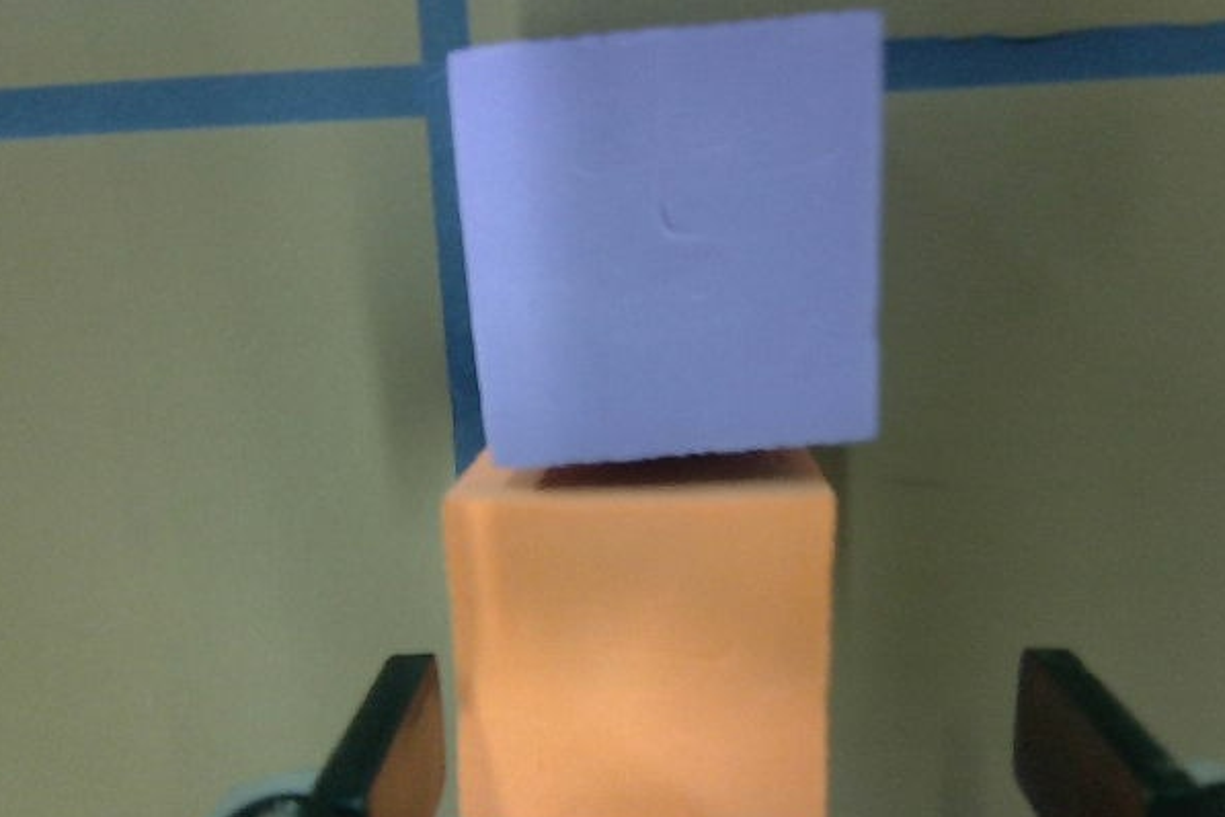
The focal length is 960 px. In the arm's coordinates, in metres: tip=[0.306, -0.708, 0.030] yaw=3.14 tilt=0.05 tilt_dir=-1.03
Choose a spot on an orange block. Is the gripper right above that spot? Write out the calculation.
Orange block: at (639, 623)
Where the gripper would land: (728, 673)
Error right in the image ≈ -0.012 m
Error up in the image ≈ 0.022 m
Image right, in the arm's axes = (cos(yaw), sin(yaw)) = (cos(3.14), sin(3.14)) = (-1.000, 0.002)
Image up, in the arm's axes = (-sin(yaw), cos(yaw)) = (-0.002, -1.000)
Move = error right × image right + error up × image up = -0.012 × (-1.000, 0.002) + 0.022 × (-0.002, -1.000) = (0.012, -0.022) m
New position = tip + move = (0.306, -0.708) + (0.012, -0.022) = (0.318, -0.730) m
Distance to move = √(0.012² + (-0.022)²) = 0.025 m
Lined up (within 0.02 m)? 0.025 ≥ 0.02, so no
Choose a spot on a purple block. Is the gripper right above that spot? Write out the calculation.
Purple block: at (672, 185)
Where the gripper would land: (728, 673)
Error right in the image ≈ -0.007 m
Error up in the image ≈ 0.075 m
Image right, in the arm's axes = (cos(yaw), sin(yaw)) = (cos(3.14), sin(3.14)) = (-1.000, 0.002)
Image up, in the arm's axes = (-sin(yaw), cos(yaw)) = (-0.002, -1.000)
Move = error right × image right + error up × image up = -0.007 × (-1.000, 0.002) + 0.075 × (-0.002, -1.000) = (0.007, -0.075) m
New position = tip + move = (0.306, -0.708) + (0.007, -0.075) = (0.313, -0.783) m
Distance to move = √(0.007² + (-0.075)²) = 0.075 m
Lined up (within 0.02 m)? 0.075 ≥ 0.02, so no
